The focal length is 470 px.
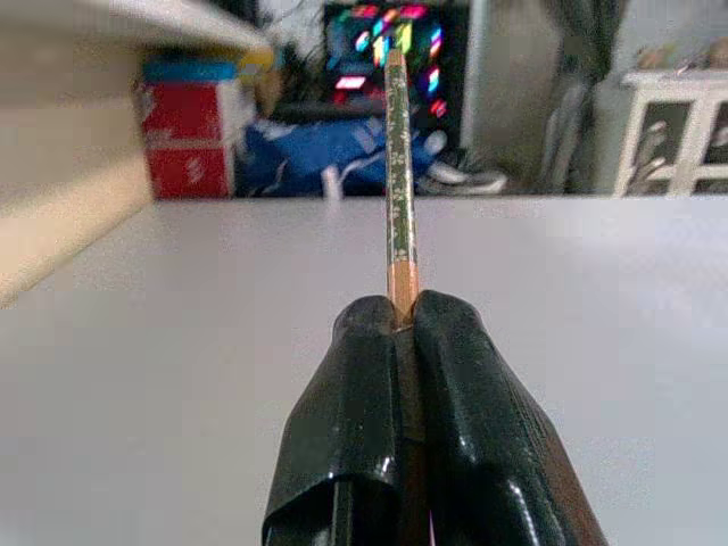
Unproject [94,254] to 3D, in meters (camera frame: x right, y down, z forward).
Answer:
(-0.361, -0.024, 0.608)

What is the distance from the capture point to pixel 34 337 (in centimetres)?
42.5

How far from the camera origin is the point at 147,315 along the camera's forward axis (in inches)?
18.02

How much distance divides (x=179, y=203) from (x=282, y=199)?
18.8 centimetres

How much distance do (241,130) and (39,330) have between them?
1.836ft

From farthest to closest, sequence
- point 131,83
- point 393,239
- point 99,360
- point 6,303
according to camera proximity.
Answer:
point 131,83
point 6,303
point 99,360
point 393,239

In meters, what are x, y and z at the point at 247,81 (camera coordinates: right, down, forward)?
(-0.250, -0.402, 0.964)

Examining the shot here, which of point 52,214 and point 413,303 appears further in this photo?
point 52,214

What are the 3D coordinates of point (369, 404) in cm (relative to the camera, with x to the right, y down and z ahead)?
(0.0, 1.8, 6.3)

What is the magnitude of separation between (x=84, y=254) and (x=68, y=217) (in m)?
0.054

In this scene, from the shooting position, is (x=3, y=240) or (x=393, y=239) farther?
(x=3, y=240)

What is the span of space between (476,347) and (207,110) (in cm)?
86.5

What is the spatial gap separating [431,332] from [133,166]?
856 mm

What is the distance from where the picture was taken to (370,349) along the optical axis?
0.074 meters

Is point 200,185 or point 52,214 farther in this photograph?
point 200,185

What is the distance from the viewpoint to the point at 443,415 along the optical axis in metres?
0.064

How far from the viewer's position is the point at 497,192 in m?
0.939

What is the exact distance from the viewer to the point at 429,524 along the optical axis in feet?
0.210

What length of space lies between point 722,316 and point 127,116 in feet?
2.955

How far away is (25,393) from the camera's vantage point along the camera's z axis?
1.146 ft

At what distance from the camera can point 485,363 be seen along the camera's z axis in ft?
0.228

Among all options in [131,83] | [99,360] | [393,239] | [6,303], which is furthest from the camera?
[131,83]

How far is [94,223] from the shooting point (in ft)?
2.205
